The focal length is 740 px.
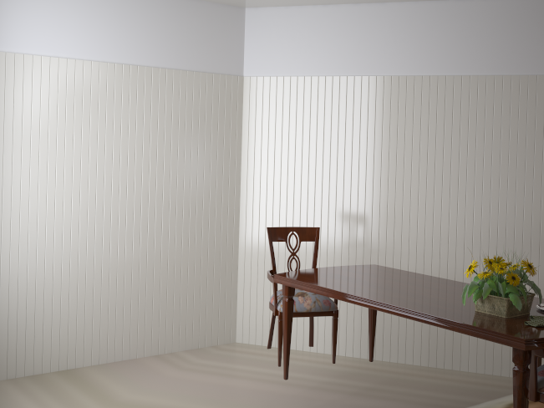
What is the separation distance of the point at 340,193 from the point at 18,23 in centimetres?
234

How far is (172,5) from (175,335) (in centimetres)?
227

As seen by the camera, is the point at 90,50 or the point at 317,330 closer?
the point at 90,50

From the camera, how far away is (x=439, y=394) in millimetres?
4430

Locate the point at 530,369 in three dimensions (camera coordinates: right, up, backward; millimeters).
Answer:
(1004, -640, -2870)

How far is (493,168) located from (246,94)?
184cm

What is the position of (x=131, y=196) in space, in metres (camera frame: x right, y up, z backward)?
(-0.93, 0.05, -4.94)

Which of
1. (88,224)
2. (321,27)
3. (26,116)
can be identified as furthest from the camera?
(321,27)

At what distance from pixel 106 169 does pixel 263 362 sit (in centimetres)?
164

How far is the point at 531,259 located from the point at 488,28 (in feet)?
5.00

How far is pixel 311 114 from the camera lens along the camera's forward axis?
519cm

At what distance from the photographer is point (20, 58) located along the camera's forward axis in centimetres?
444

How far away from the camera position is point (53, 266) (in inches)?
184

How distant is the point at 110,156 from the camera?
4.83 m

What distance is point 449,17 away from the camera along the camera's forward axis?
479 cm

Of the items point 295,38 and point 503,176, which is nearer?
point 503,176

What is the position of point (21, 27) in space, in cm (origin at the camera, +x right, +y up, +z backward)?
(-150, 106, -444)

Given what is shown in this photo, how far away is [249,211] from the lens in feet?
17.8

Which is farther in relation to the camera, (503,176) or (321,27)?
(321,27)

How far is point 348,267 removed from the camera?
424cm

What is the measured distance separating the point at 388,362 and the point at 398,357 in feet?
0.23

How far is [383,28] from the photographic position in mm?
4967

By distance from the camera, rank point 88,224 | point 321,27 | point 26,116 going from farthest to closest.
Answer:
point 321,27 > point 88,224 > point 26,116
